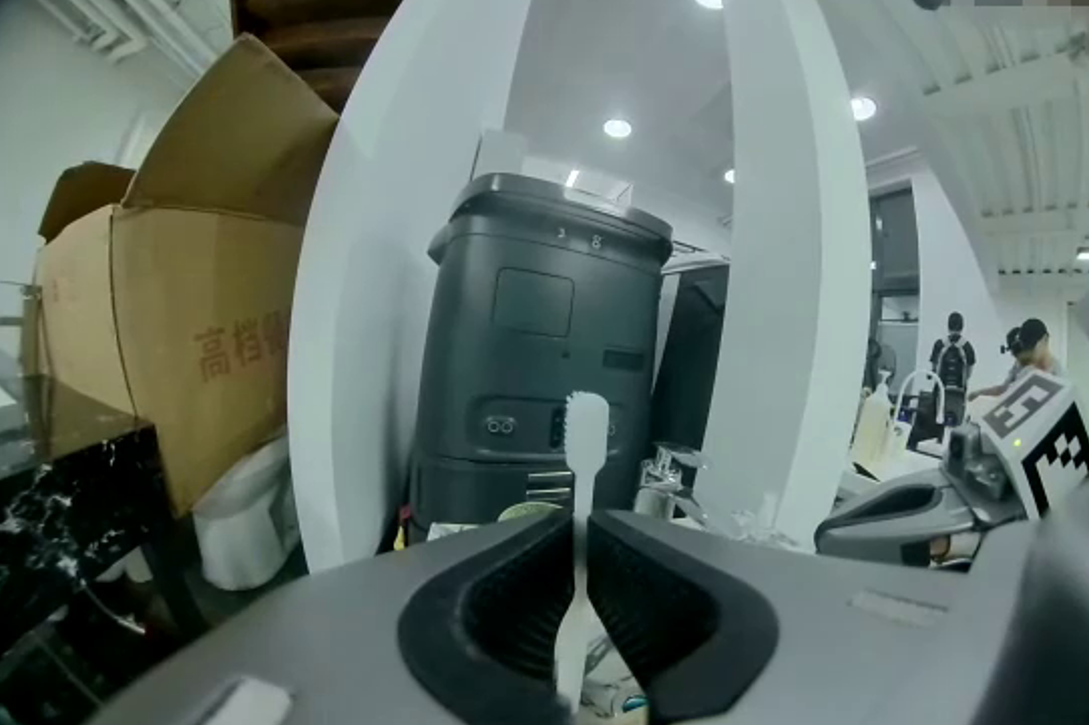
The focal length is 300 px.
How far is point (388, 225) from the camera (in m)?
0.566
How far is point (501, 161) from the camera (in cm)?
142.8
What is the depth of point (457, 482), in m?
0.563
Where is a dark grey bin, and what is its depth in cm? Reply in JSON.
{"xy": [529, 362], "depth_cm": 58.3}
